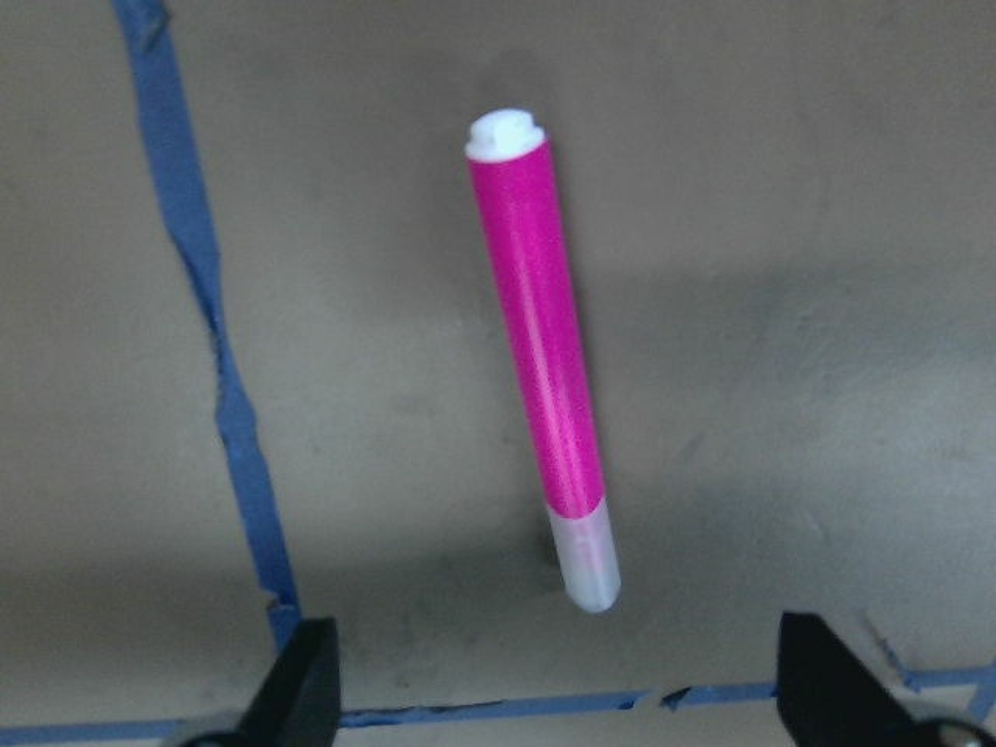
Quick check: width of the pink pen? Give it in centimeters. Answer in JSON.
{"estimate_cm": 1.5}
